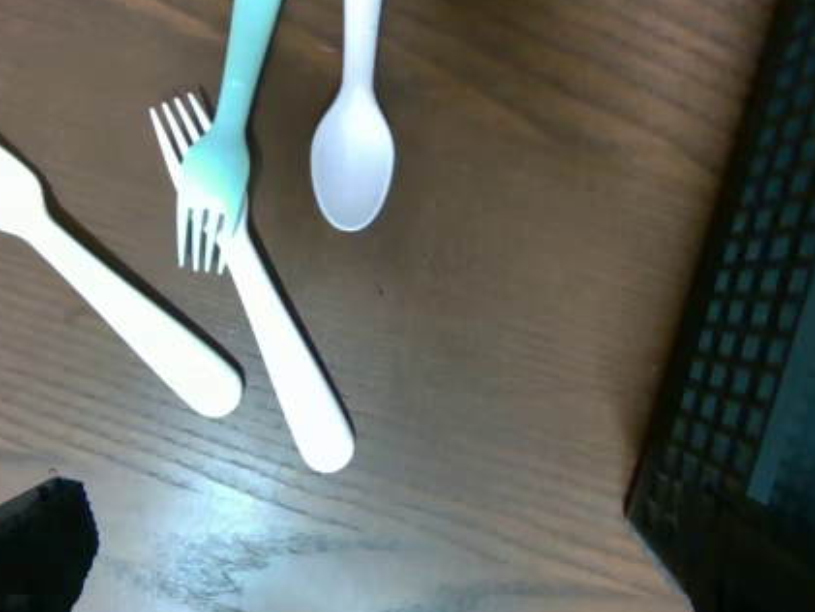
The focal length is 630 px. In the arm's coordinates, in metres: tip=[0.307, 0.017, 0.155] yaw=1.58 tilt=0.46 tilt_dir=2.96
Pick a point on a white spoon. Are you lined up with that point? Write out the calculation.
White spoon: pixel (355, 146)
Spot straight below the gripper: (337, 373)
Offset right in the picture ≈ 0.006 m
Offset up in the picture ≈ 0.092 m
Picture right, in the arm's axes = (cos(yaw), sin(yaw)) = (cos(1.58), sin(1.58)) = (-0.009, 1.000)
Picture up, in the arm's axes = (-sin(yaw), cos(yaw)) = (-1.000, -0.009)
Move = offset right · picture right + offset up · picture up = 0.006 · (-0.009, 1.000) + 0.092 · (-1.000, -0.009) = (-0.092, 0.005) m
Goal = tip + move = (0.307, 0.017) + (-0.092, 0.005) = (0.215, 0.022) m
Distance to move = √((-0.092)² + 0.005²) = 0.092 m
Lined up (within 0.02 m)? 0.092 ≥ 0.02, so no
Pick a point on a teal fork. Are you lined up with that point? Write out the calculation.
Teal fork: pixel (208, 198)
Spot straight below the gripper: (337, 373)
Offset right in the picture ≈ -0.050 m
Offset up in the picture ≈ 0.069 m
Picture right, in the arm's axes = (cos(yaw), sin(yaw)) = (cos(1.58), sin(1.58)) = (-0.009, 1.000)
Picture up, in the arm's axes = (-sin(yaw), cos(yaw)) = (-1.000, -0.009)
Move = offset right · picture right + offset up · picture up = -0.050 · (-0.009, 1.000) + 0.069 · (-1.000, -0.009) = (-0.069, -0.051) m
Goal = tip + move = (0.307, 0.017) + (-0.069, -0.051) = (0.238, -0.034) m
Distance to move = √((-0.069)² + (-0.051)²) = 0.086 m
Lined up (within 0.02 m)? 0.086 ≥ 0.02, so no
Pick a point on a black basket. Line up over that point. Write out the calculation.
Black basket: pixel (810, 502)
Spot straight below the gripper: (337, 373)
Offset right in the picture ≈ 0.210 m
Offset up in the picture ≈ -0.057 m
Picture right, in the arm's axes = (cos(yaw), sin(yaw)) = (cos(1.58), sin(1.58)) = (-0.009, 1.000)
Picture up, in the arm's axes = (-sin(yaw), cos(yaw)) = (-1.000, -0.009)
Move = offset right · picture right + offset up · picture up = 0.210 · (-0.009, 1.000) + (-0.057) · (-1.000, -0.009) = (0.055, 0.211) m
Goal = tip + move = (0.307, 0.017) + (0.055, 0.211) = (0.362, 0.228) m
Distance to move = √(0.055² + 0.211²) = 0.218 m
Lined up before the move (within 0.02 m)? 0.218 ≥ 0.02, so no
